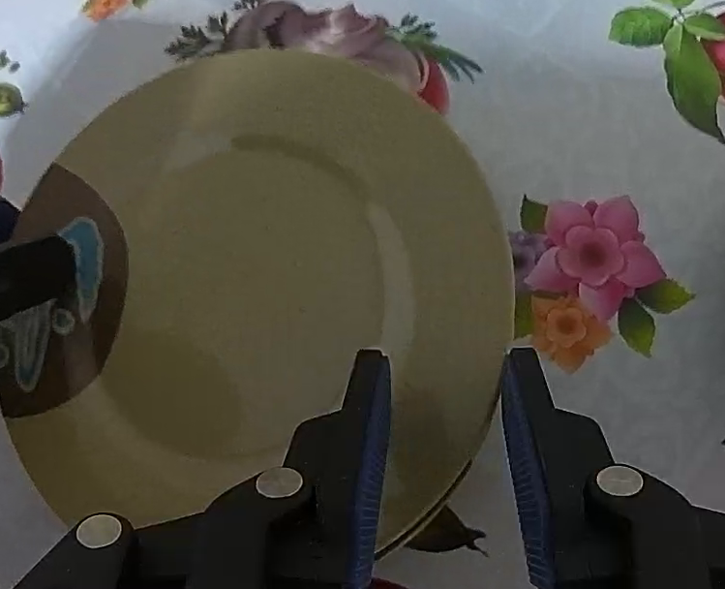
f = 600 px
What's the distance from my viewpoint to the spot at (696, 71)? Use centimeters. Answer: 18.0 cm
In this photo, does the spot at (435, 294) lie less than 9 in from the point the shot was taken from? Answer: Yep
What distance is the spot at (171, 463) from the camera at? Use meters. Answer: 0.148 m
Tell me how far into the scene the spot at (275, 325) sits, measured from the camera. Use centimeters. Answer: 15.5 cm
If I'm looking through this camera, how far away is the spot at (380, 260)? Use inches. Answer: 6.0 in
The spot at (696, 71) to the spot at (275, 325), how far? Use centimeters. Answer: 16.9 cm
